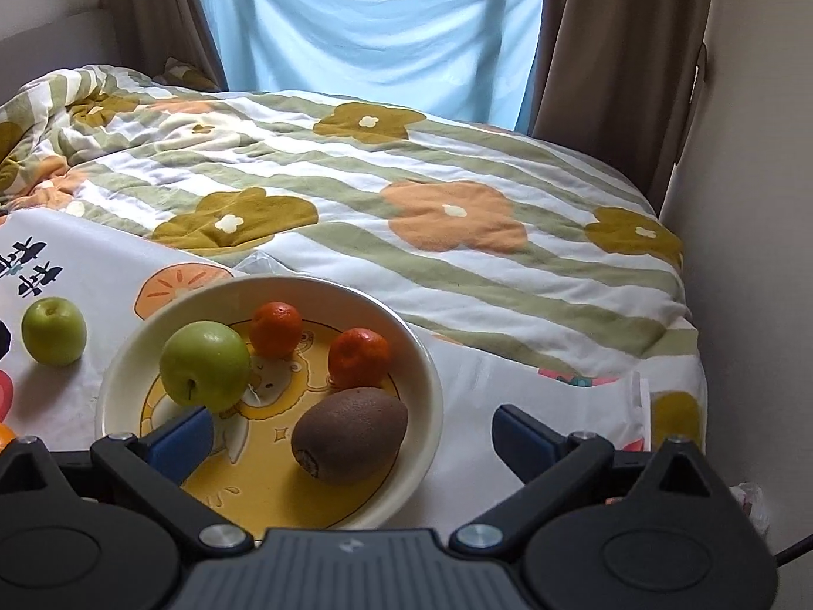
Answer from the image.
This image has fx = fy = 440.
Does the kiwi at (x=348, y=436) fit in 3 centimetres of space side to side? No
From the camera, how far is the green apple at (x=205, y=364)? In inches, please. 9.1 inches
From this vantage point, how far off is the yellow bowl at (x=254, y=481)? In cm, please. 22.7 centimetres
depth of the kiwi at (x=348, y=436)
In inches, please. 8.4 inches
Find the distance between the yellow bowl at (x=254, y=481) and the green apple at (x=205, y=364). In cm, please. 7.1 centimetres
